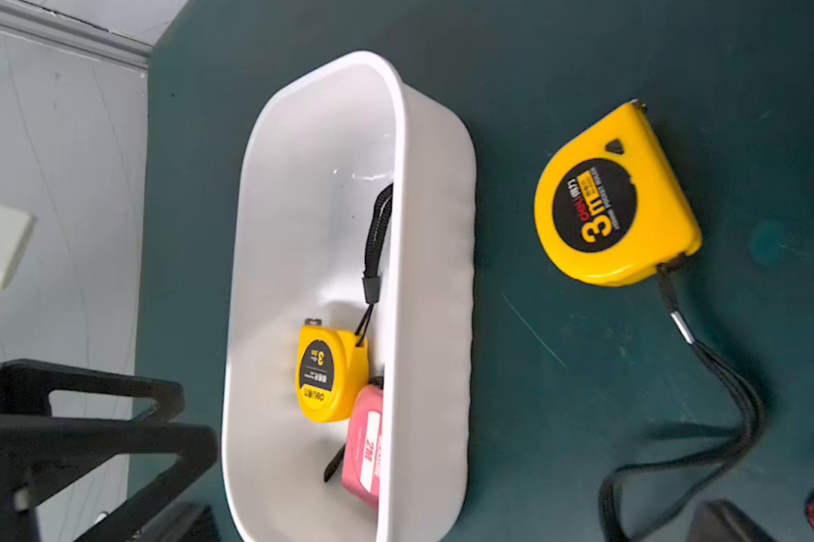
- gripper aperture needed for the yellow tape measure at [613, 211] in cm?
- Close to 5.5 cm.
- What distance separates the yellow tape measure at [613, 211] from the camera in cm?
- The depth is 19.5 cm.
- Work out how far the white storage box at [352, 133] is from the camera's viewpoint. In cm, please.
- It's 34.9 cm away.
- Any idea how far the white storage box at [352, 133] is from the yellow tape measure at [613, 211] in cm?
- Roughly 20.8 cm in a straight line.
